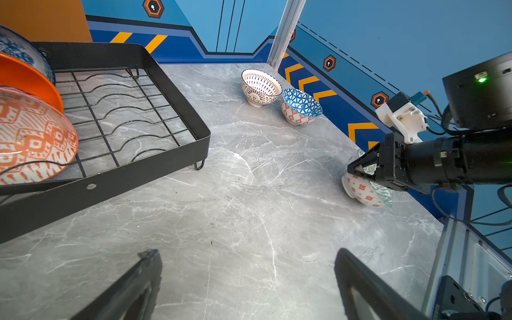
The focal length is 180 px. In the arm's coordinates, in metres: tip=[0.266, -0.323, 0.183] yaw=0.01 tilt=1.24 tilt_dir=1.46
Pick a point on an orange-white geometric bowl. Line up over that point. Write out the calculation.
Orange-white geometric bowl: pixel (38, 134)
Going straight down, the gripper lands at: (202, 303)
Gap right in the picture ≈ -0.239 m
Gap up in the picture ≈ 0.153 m
Picture right, in the arm's axes = (cos(yaw), sin(yaw)) = (cos(0.01), sin(0.01)) = (1.000, 0.010)
Picture up, in the arm's axes = (-sin(yaw), cos(yaw)) = (-0.010, 1.000)
Move = gap right * picture right + gap up * picture up = -0.239 * (1.000, 0.010) + 0.153 * (-0.010, 1.000) = (-0.241, 0.151) m
Goal = tip + move = (0.266, -0.323) + (-0.241, 0.151) = (0.025, -0.172) m
Length of the move = sqrt((-0.241)^2 + 0.151^2) = 0.284 m
Lined up before moving (within 0.02 m)? 0.284 >= 0.02, so no
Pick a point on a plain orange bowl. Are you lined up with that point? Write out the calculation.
Plain orange bowl: pixel (41, 88)
Going straight down, the gripper lands at: (202, 303)
Gap right in the picture ≈ -0.253 m
Gap up in the picture ≈ 0.200 m
Picture right, in the arm's axes = (cos(yaw), sin(yaw)) = (cos(0.01), sin(0.01)) = (1.000, 0.010)
Picture up, in the arm's axes = (-sin(yaw), cos(yaw)) = (-0.010, 1.000)
Move = gap right * picture right + gap up * picture up = -0.253 * (1.000, 0.010) + 0.200 * (-0.010, 1.000) = (-0.255, 0.197) m
Goal = tip + move = (0.266, -0.323) + (-0.255, 0.197) = (0.011, -0.126) m
Length of the move = sqrt((-0.255)^2 + 0.197^2) = 0.322 m
Lined up (within 0.02 m)? 0.322 >= 0.02, so no
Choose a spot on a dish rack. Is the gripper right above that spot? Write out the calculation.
Dish rack: pixel (143, 132)
Going straight down, the gripper lands at: (202, 303)
Gap right in the picture ≈ -0.139 m
Gap up in the picture ≈ 0.214 m
Picture right, in the arm's axes = (cos(yaw), sin(yaw)) = (cos(0.01), sin(0.01)) = (1.000, 0.010)
Picture up, in the arm's axes = (-sin(yaw), cos(yaw)) = (-0.010, 1.000)
Move = gap right * picture right + gap up * picture up = -0.139 * (1.000, 0.010) + 0.214 * (-0.010, 1.000) = (-0.141, 0.213) m
Goal = tip + move = (0.266, -0.323) + (-0.141, 0.213) = (0.125, -0.110) m
Length of the move = sqrt((-0.141)^2 + 0.213^2) = 0.255 m
Lined up (within 0.02 m)? 0.255 >= 0.02, so no
